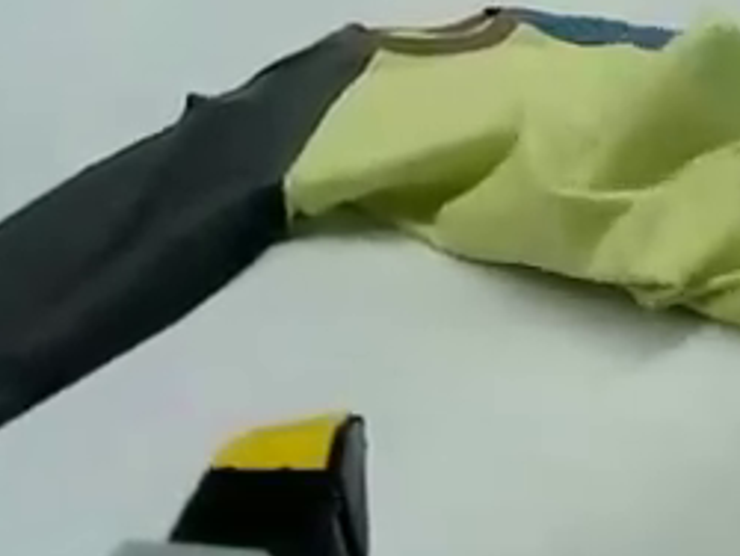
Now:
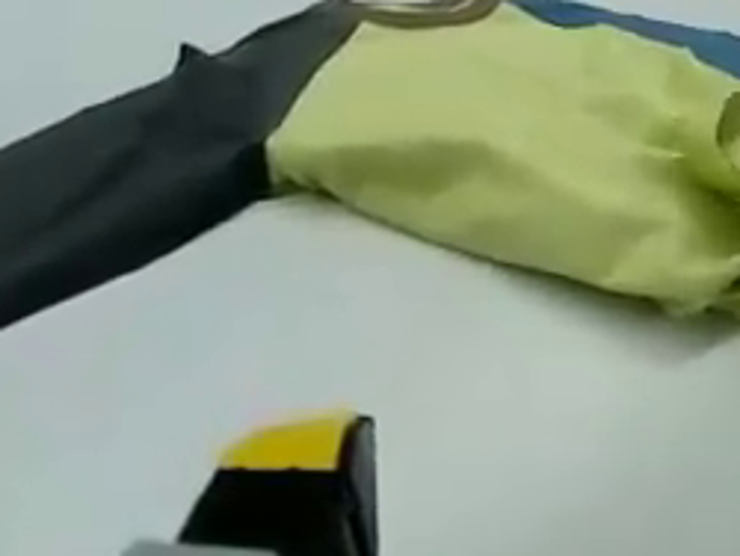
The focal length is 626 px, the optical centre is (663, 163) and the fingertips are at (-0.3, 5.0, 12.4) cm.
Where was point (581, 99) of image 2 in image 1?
[604, 116]
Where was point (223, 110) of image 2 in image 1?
[237, 153]
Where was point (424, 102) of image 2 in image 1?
[446, 127]
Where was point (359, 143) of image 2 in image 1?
[380, 174]
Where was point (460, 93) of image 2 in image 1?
[481, 116]
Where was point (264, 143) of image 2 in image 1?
[281, 183]
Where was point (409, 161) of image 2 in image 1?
[433, 188]
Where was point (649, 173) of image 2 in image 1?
[678, 186]
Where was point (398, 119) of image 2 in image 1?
[419, 147]
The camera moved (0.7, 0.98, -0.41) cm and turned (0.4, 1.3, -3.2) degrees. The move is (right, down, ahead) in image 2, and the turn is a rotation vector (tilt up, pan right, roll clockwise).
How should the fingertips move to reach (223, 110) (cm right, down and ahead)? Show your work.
Match in image 1: (237, 153)
Lens distortion: too large to triangulate
Depth by eye ≈ 25.7 cm
Right of the camera ≈ -22.2 cm
Down from the camera ≈ -2.7 cm
Offset = (right, down, depth) - fingertips = (-22.2, -2.7, 25.7) - (-0.3, 5.0, 12.4) = (-21.9, -7.7, 13.3) cm
Between the fingers? no
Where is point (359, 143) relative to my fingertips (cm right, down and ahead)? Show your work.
Match in image 1: (380, 174)
Lens distortion: too large to triangulate
Depth by eye ≈ 24.4 cm
Right of the camera ≈ -13.0 cm
Down from the camera ≈ -0.9 cm
Offset = (right, down, depth) - fingertips = (-13.0, -0.9, 24.4) - (-0.3, 5.0, 12.4) = (-12.7, -5.9, 12.0) cm
Between the fingers? no
